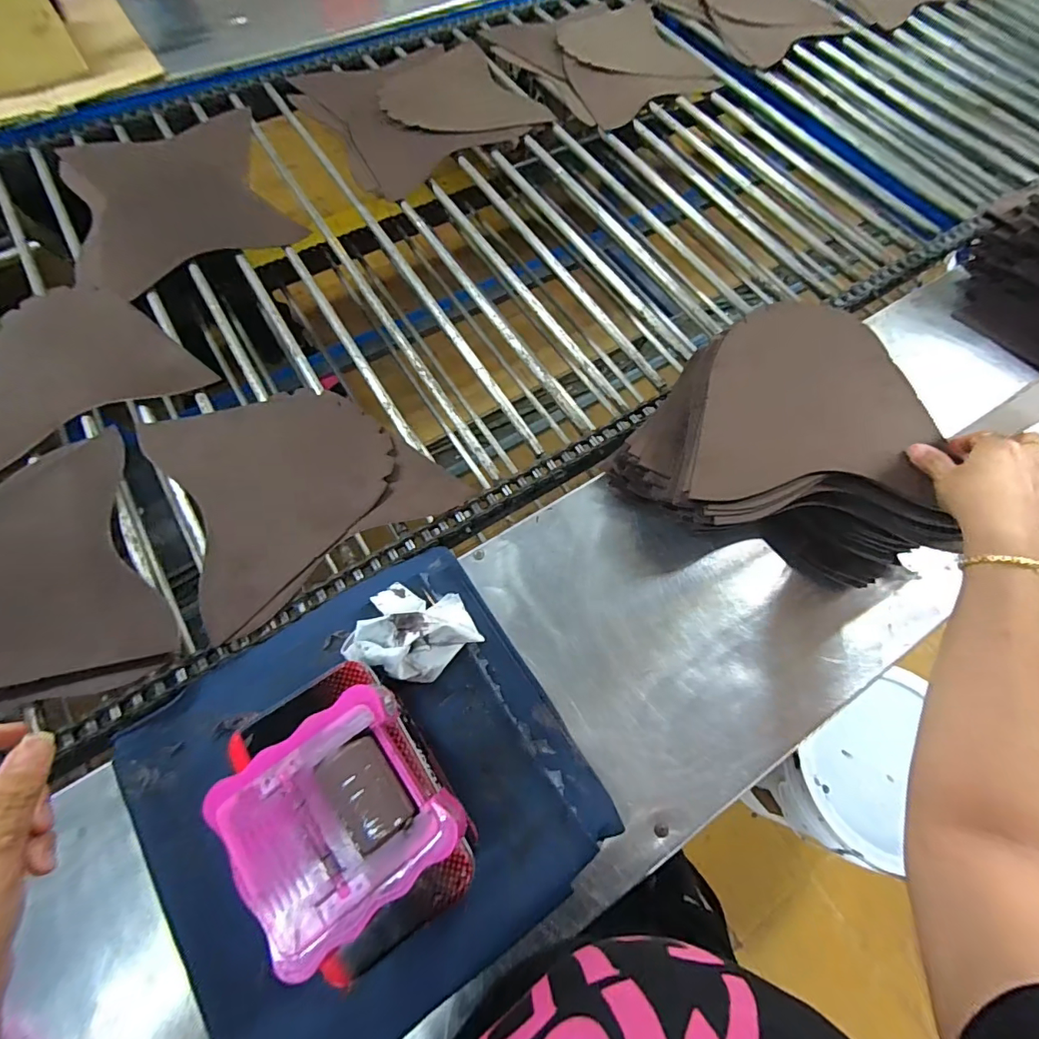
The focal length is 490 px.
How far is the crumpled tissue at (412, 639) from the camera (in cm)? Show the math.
Endpoints: (345, 639), (485, 638)
True span: about 11.9 cm
Span in the image = sqrt((485 - 345)^2 + (639 - 638)^2) = 140 px
Distance from the camera = focal length * true span / span in the image = 490 * 11.9 / 140 = 41.6 cm
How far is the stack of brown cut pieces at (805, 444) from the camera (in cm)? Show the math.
Endpoints: (621, 446), (942, 444)
True span: about 31.2 cm
Span in the image = sqrt((942 - 621)^2 + (446 - 444)^2) = 321 px
Distance from the camera = focal length * true span / span in the image = 490 * 31.2 / 321 = 47.6 cm
